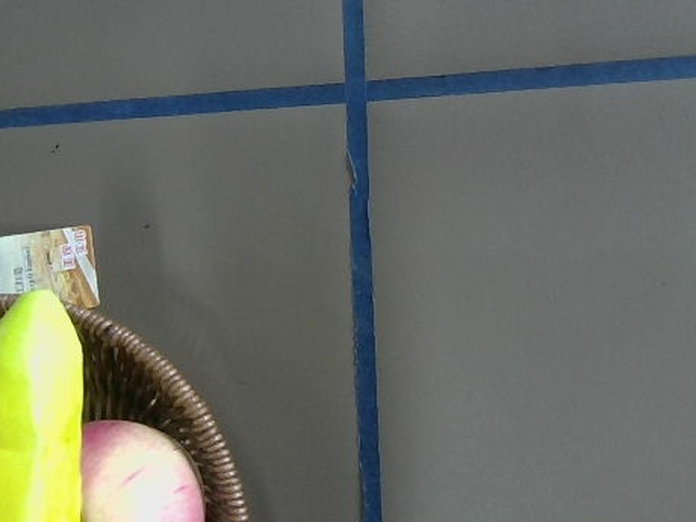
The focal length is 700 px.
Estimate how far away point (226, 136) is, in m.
0.35
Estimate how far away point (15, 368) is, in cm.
25.2
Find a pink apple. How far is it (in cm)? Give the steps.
Pixel: (144, 509)
Edges: (83, 494), (201, 494)
Size in the image = 201 - 83 = 118 px
True size ≈ 4.8 cm
Distance = focal length * true size / size in the image = 700 * 4.8 / 118 = 28.5 cm
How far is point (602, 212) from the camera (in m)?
0.32
